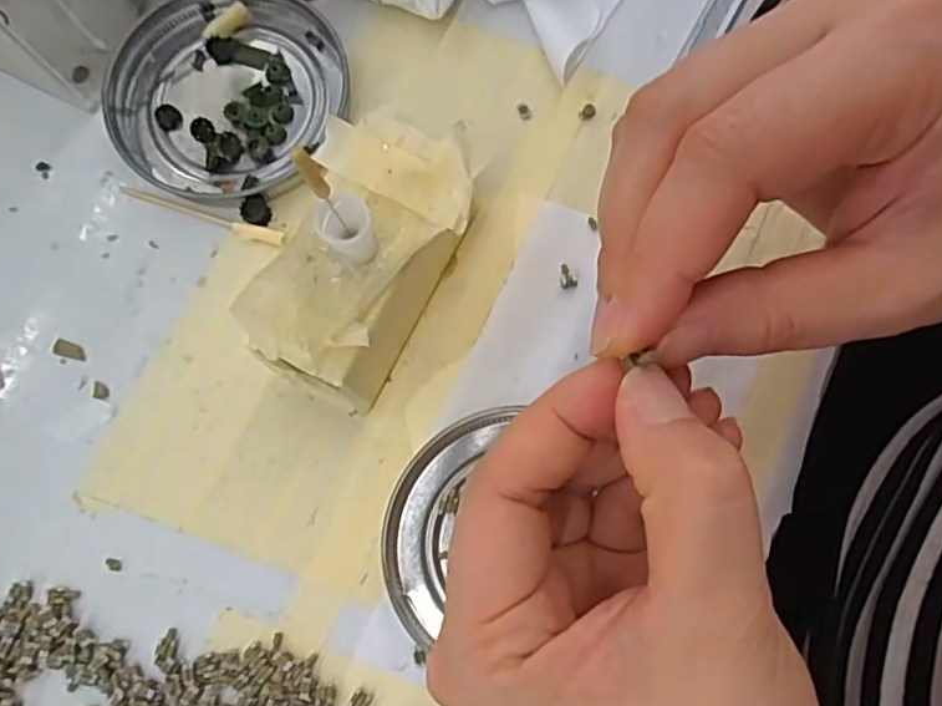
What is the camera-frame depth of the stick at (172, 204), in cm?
24.0
